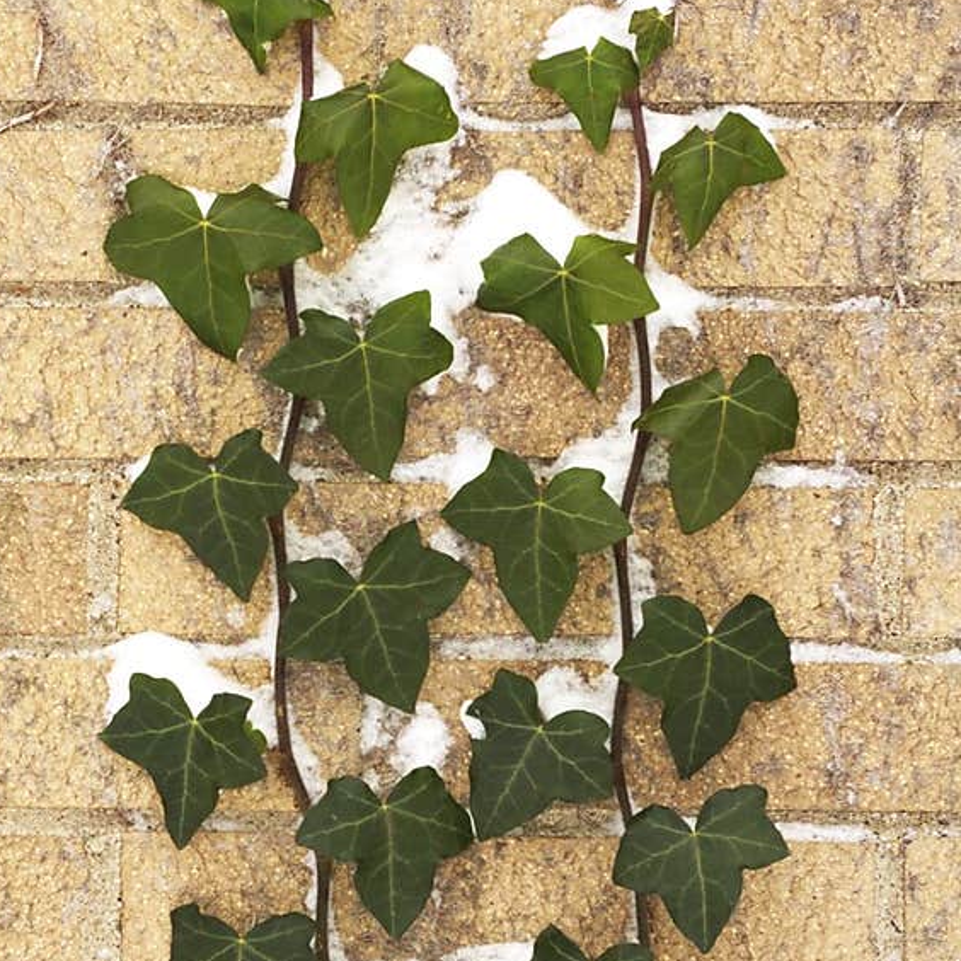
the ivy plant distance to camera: 0.85 m
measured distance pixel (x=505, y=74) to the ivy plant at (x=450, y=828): 0.30 m
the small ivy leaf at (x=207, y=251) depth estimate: 0.82 m
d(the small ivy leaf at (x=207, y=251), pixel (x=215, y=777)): 0.20 m
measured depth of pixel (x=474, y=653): 0.86 m
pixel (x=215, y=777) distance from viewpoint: 0.84 m
